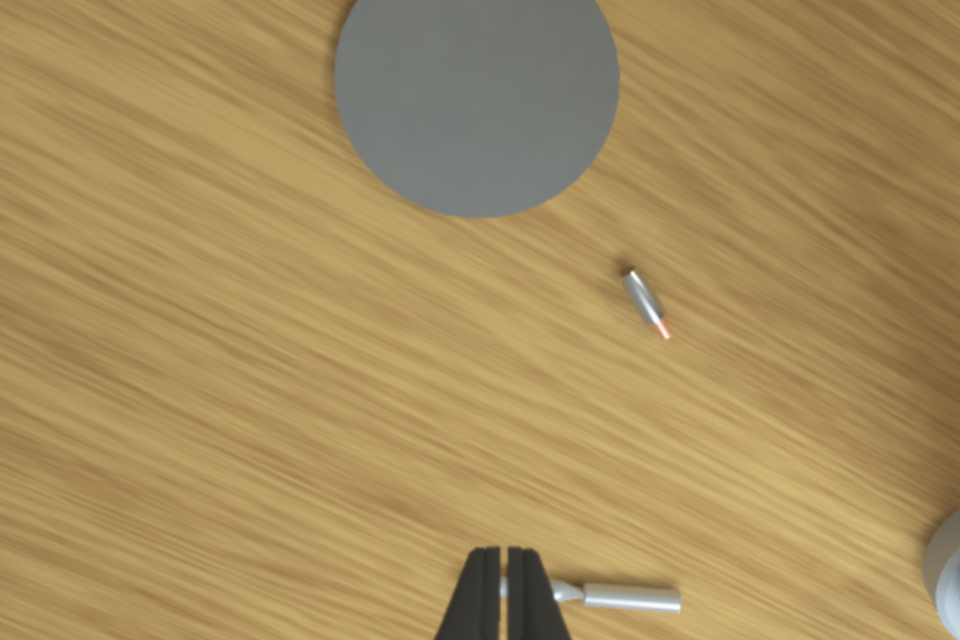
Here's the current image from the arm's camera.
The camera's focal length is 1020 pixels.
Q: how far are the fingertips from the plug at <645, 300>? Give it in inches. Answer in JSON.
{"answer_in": 10.8}
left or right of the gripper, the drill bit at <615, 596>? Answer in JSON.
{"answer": "right"}
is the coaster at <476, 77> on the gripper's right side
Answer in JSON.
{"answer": false}
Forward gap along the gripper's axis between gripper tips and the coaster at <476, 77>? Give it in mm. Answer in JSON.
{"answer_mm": 257}
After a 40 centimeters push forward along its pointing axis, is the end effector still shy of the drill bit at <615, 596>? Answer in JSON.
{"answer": false}
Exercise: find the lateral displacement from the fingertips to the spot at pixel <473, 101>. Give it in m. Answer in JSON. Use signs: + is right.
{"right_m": -0.013}
